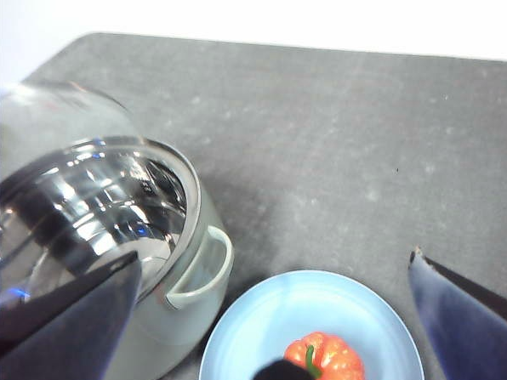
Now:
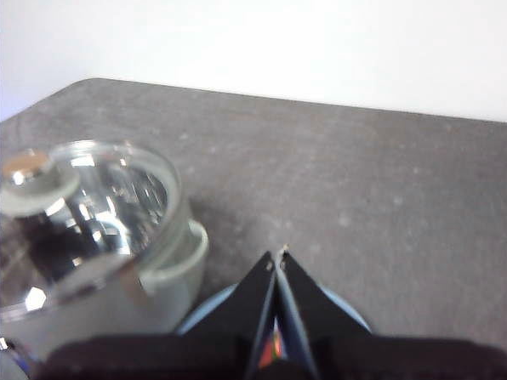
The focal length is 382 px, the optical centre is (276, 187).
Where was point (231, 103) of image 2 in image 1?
[243, 55]
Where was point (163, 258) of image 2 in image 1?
[189, 271]
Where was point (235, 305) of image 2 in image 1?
on the gripper
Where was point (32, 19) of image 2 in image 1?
out of view
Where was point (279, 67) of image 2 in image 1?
[293, 11]
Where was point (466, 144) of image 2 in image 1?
[505, 94]
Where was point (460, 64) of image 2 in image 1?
[501, 0]
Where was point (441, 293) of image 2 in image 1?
[478, 276]
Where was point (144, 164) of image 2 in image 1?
[157, 155]
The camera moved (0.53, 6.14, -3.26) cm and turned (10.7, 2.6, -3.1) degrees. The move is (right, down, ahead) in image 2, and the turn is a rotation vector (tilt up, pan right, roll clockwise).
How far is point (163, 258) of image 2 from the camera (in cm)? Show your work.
Same point in image 1: (189, 271)
Lens distortion: small
Without the rotation = (189, 271) rotated by (-10.7, -2.6, 3.1) degrees = (158, 346)
Parallax in y = 346 - 258 = 88 px
Pixels from centre = 346 - 187 = 159 px
Depth = (focal length * move down - pixels from centre * move ahead) / parallax = (382 * 6.14 - 159 * (-3.26)) / 88 = (2345.48 - (-518.34)) / 88 = 2863.82 / 88 = 32.5 cm
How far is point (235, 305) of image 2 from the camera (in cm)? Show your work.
Same point in image 1: it moves with the camera, so can't triangulate
Depth ~ 9.1 cm
